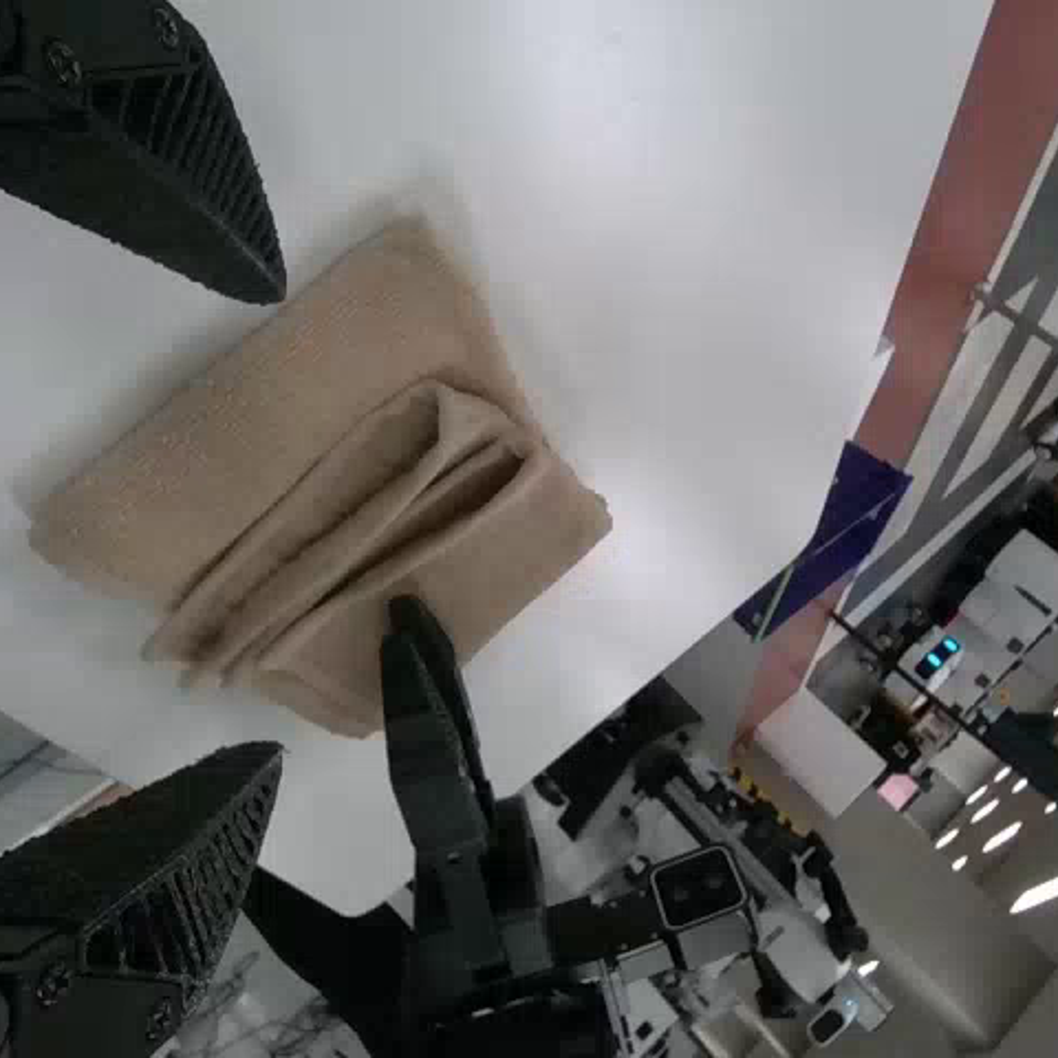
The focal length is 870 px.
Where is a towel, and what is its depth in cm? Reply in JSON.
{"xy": [278, 486], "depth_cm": 34.2}
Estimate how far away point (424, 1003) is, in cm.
39.3
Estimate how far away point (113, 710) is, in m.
0.371
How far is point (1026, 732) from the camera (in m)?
5.113
